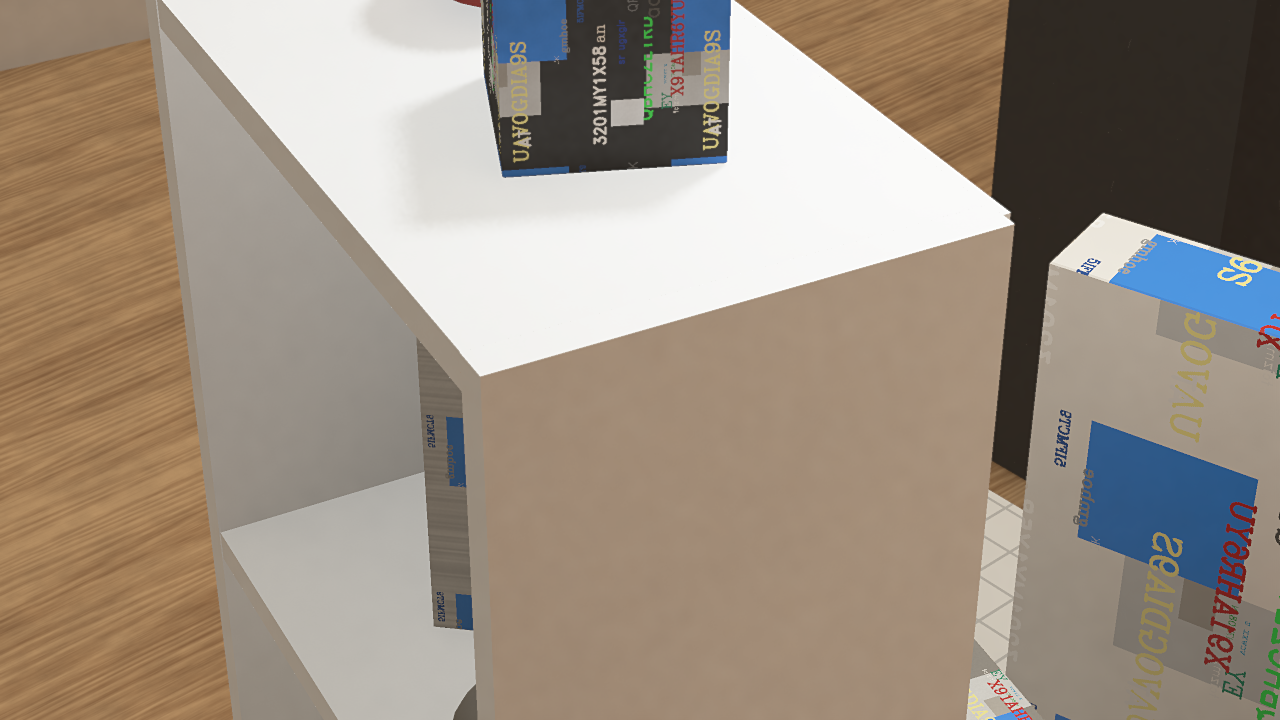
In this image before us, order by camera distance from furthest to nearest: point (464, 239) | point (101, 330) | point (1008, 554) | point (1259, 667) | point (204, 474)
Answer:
point (101, 330) > point (1008, 554) > point (1259, 667) > point (204, 474) > point (464, 239)

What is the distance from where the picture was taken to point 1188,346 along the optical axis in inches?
44.05

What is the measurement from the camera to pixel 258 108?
0.83 m

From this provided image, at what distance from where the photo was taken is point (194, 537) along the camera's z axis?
2.79 meters

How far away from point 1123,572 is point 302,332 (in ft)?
1.44

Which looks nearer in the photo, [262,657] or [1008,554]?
[262,657]

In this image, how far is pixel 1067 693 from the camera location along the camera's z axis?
1.26 m

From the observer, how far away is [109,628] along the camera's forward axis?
265.5cm

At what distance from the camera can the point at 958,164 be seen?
352.0 cm

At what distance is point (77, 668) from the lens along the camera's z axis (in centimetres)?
260.0

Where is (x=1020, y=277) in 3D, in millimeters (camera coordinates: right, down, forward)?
(428, -93, 2753)

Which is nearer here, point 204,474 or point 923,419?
point 923,419

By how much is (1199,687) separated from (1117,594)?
0.06 m

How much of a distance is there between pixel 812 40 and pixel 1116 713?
8.845ft

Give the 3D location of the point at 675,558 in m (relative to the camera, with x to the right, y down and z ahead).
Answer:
(0.011, 0.062, 0.764)

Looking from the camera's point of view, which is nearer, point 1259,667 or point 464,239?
point 464,239

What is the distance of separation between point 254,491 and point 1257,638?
0.48 meters

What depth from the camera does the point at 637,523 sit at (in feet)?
2.46

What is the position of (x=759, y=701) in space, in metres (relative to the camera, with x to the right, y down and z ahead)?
(0.040, 0.114, 0.817)

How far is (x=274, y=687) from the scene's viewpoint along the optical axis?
1.10 metres

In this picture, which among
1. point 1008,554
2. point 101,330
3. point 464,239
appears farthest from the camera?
point 101,330

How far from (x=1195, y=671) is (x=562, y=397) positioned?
0.59m

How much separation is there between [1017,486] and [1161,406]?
1.74 metres
